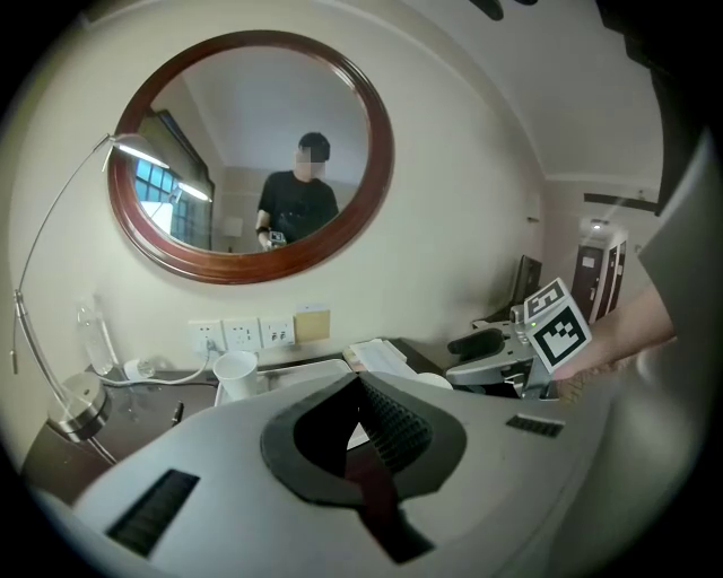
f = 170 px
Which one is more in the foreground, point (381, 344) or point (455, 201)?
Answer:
I'd say point (381, 344).
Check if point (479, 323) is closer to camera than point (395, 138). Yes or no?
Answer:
No
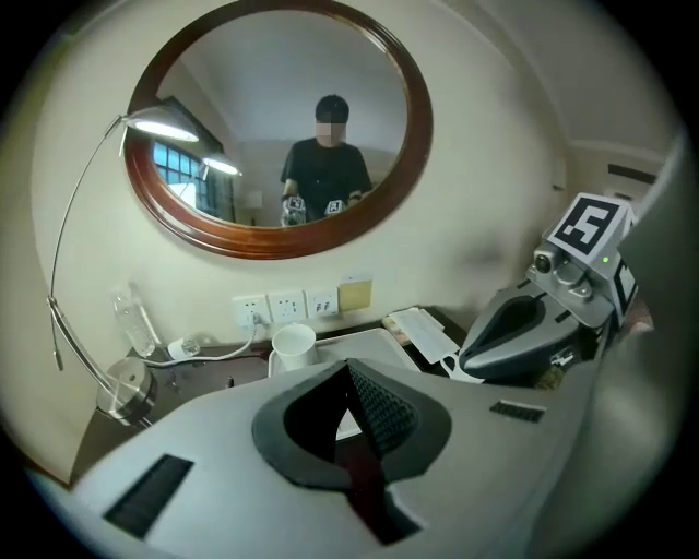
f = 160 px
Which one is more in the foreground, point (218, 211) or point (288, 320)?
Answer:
I'd say point (218, 211).
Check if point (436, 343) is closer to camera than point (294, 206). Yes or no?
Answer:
No
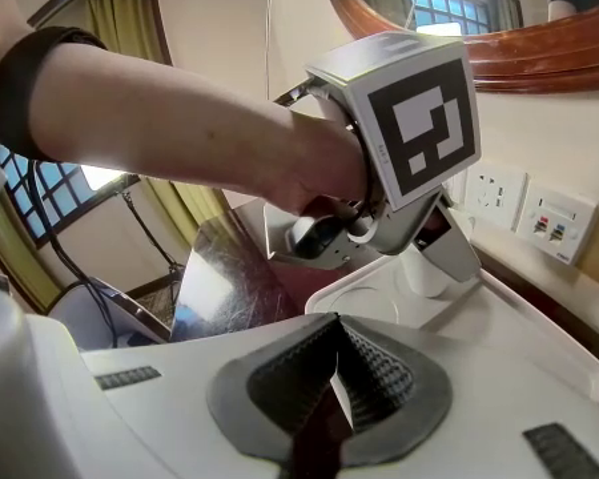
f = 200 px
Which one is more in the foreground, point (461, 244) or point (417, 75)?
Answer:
I'd say point (417, 75).
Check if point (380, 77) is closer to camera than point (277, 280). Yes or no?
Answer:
Yes
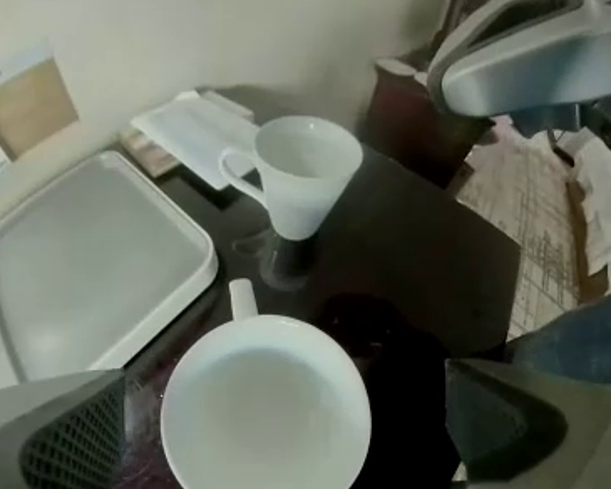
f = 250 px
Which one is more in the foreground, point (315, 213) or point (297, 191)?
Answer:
I'd say point (297, 191).
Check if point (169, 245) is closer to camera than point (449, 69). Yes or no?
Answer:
No
